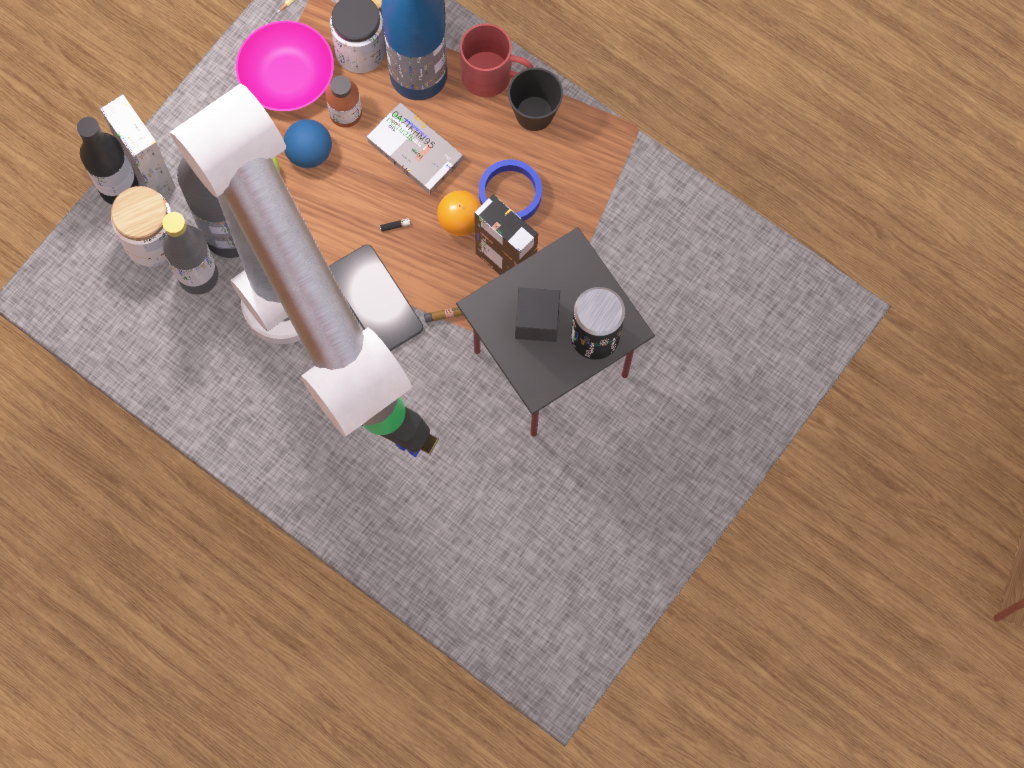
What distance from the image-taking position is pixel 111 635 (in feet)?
11.109

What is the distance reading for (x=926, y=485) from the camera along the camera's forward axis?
11.373ft

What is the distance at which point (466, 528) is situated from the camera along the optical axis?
280.9 cm

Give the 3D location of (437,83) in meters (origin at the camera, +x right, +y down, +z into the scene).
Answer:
(-0.112, -0.450, 2.946)

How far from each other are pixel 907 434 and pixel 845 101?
0.642m

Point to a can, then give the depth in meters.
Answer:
(597, 323), 2.532 meters

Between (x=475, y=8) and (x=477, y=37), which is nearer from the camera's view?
(x=477, y=37)

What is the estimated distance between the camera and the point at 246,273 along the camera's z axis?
8.810ft

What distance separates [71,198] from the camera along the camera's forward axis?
3.593 metres

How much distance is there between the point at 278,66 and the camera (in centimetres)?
298.7

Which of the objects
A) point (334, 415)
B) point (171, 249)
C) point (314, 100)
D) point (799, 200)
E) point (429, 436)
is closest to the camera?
point (334, 415)

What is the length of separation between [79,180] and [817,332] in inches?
57.55

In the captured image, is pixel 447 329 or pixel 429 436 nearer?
pixel 429 436

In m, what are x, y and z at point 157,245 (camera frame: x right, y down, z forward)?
(-0.510, -0.199, 2.828)

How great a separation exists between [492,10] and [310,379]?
1579 mm

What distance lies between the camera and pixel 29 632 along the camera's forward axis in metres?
3.386

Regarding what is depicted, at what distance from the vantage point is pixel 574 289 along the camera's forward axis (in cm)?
267.2

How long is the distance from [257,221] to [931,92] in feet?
5.940
